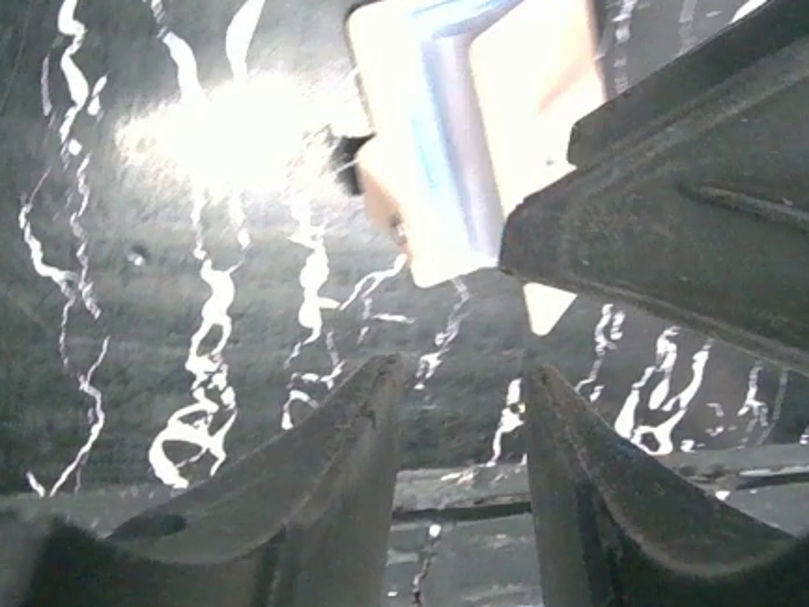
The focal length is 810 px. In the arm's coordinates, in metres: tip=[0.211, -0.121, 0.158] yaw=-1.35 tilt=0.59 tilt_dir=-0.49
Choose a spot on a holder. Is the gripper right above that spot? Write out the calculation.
Holder: at (544, 49)
Where the gripper would land: (291, 162)
Error right in the image ≈ 0.087 m
Error up in the image ≈ 0.033 m
Image right, in the arm's axes = (cos(yaw), sin(yaw)) = (cos(-1.35), sin(-1.35)) = (0.219, -0.976)
Image up, in the arm's axes = (-sin(yaw), cos(yaw)) = (0.976, 0.219)
Move = error right × image right + error up × image up = 0.087 × (0.219, -0.976) + 0.033 × (0.976, 0.219) = (0.051, -0.078) m
Target = tip + move = (0.211, -0.121) + (0.051, -0.078) = (0.262, -0.199) m
Distance to move = √(0.051² + (-0.078)²) = 0.093 m
Lined up (within 0.02 m)? 0.093 ≥ 0.02, so no
